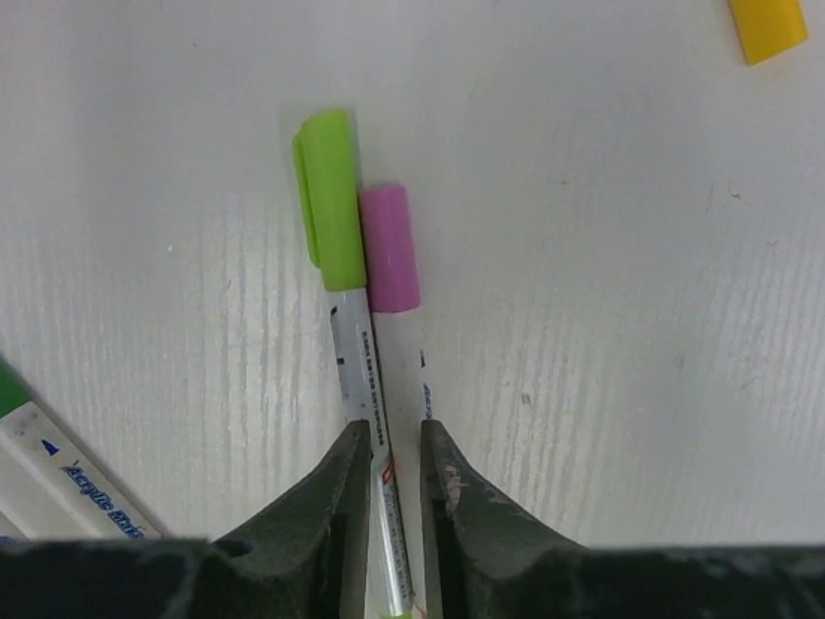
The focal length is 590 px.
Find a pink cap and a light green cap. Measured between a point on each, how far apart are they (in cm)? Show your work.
Pink cap: at (386, 223), depth ~ 13.8 cm
Light green cap: at (323, 141), depth ~ 13.6 cm
Offset across the image ~ 2.4 cm
Depth offset = 13.8 - 13.6 = 0.2 cm
Straight-line distance = sqrt(offset across the image**2 + depth offset**2) = sqrt(2.4**2 + 0.2**2) = 2.4 cm
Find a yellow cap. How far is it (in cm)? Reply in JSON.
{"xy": [771, 26], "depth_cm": 13.6}
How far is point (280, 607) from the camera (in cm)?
4.7
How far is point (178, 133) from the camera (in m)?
0.14
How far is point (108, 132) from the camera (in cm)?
14.3
